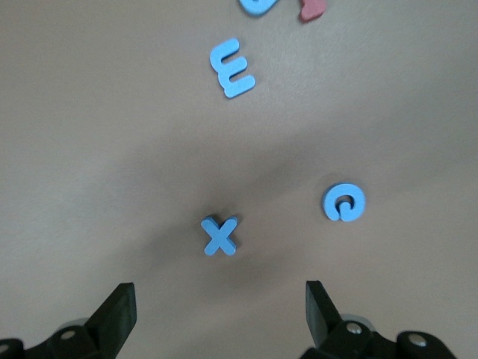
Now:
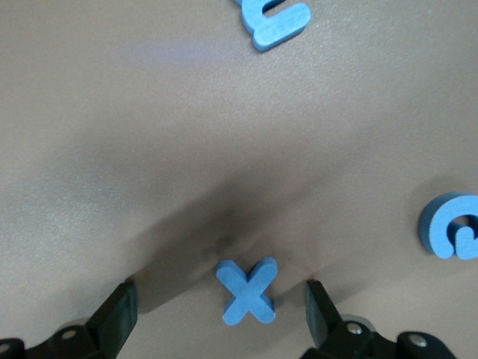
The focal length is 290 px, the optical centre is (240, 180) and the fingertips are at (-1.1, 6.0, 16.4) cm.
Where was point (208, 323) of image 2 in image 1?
[195, 254]
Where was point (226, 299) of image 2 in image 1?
[207, 240]
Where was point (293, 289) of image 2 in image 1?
[246, 236]
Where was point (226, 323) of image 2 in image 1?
[206, 254]
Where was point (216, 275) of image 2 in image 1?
[201, 224]
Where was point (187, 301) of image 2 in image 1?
[183, 239]
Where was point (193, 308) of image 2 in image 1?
[186, 244]
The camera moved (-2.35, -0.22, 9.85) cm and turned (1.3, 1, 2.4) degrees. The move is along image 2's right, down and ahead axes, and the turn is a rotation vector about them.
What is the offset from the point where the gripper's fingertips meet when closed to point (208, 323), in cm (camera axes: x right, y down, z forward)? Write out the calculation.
Same point in image 1: (195, 254)
Lens distortion: small
Without the rotation = (195, 254) rotated by (-1.3, -1, -2.4) degrees = (193, 263)
Parallax in y = 263 − 323 = -60 px
Pixels from centre = 263 − 180 = 83 px
Depth = (focal length × move down − pixels from centre × move ahead) / parallax = (290 × (-0.22) − 83 × 9.85) / (-60) = (-63.8 − 817.55) / (-60) = -881.35 / (-60) = 14.7 cm
Right of the camera = (x − centre x) × depth / focal length = (208 − 240) × 14.7 / 290 = -1.6 cm
Down from the camera = (y − centre y) × depth / focal length = (323 − 180) × 14.7 / 290 = 7.2 cm
From the fingertips = (right, down, depth) − fingertips = (-1.6, 7.2, 14.7) − (-1.1, 6.0, 16.4) = (-0.5, 1.2, -1.7) cm
Between the fingers? maybe
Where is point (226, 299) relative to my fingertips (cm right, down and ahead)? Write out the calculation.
Same point in image 1: (207, 240)
Lens distortion: small
Without the rotation = (207, 240) rotated by (-1.3, -1, -2.4) degrees = (204, 248)
Parallax in y = 248 − 299 = -51 px
Pixels from centre = 248 − 180 = 68 px
Depth = (focal length × move down − pixels from centre × move ahead) / parallax = (290 × (-0.22) − 68 × 9.85) / (-51) = (-63.8 − 669.8) / (-51) = -733.6 / (-51) = 14.4 cm
Right of the camera = (x − centre x) × depth / focal length = (226 − 240) × 14.4 / 290 = -0.7 cm
Down from the camera = (y − centre y) × depth / focal length = (299 − 180) × 14.4 / 290 = 5.9 cm
From the fingertips = (right, down, depth) − fingertips = (-0.7, 5.9, 14.4) − (-1.1, 6.0, 16.4) = (0.4, -0.1, -2.0) cm
Between the fingers? yes
